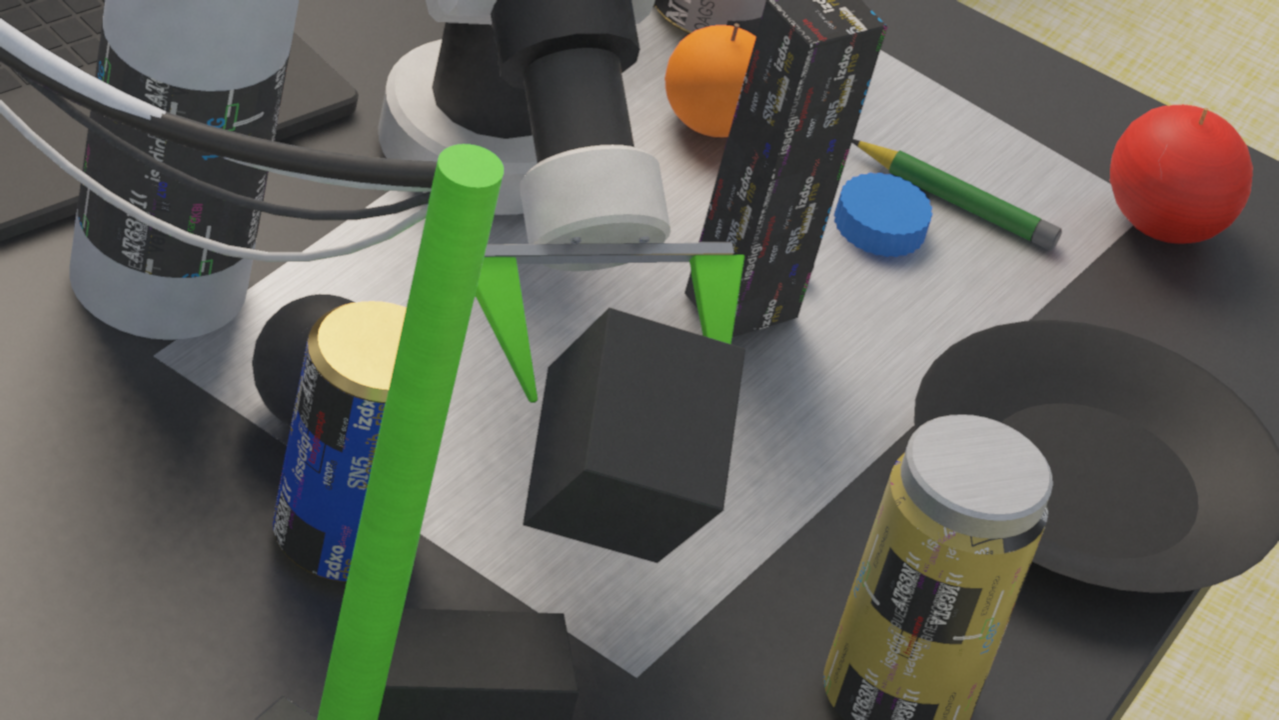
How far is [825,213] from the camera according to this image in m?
1.88

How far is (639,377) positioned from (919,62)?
20.50 inches

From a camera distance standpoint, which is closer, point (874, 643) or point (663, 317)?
point (874, 643)

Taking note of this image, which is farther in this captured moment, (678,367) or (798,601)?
(798,601)

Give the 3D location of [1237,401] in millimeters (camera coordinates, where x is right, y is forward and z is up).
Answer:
(306, 1916, -21)

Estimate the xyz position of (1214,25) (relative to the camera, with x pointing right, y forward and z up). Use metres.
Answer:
(0.557, 3.634, 0.324)

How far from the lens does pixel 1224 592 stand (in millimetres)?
3032

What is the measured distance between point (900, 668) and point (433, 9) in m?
0.44

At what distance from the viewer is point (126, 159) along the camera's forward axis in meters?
1.75

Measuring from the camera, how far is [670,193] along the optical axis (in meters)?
1.99

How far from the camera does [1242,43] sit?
3621 millimetres

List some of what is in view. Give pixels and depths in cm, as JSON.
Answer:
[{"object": "jar", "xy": [939, 573], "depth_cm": 163.9}, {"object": "plate", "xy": [1122, 451], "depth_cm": 189.9}]

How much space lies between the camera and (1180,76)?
11.675 ft

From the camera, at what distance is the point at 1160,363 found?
76.03 inches

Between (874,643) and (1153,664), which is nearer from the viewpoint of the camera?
(874,643)

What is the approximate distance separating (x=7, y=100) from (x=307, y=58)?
167mm

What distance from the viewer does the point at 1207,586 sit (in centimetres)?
180.7

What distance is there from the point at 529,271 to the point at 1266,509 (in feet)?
1.28
